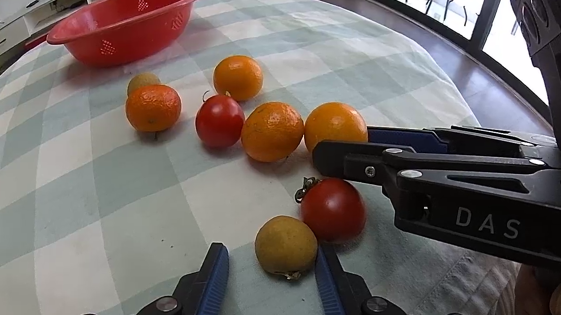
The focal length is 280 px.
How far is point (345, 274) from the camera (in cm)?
9.5
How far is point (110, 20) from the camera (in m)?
0.292
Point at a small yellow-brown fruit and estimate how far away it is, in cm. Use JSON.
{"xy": [285, 245], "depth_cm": 11.2}
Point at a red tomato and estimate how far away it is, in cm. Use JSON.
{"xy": [220, 117], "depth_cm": 15.8}
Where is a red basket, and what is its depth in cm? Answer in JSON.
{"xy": [121, 28], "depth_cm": 19.4}
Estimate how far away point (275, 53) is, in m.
0.255
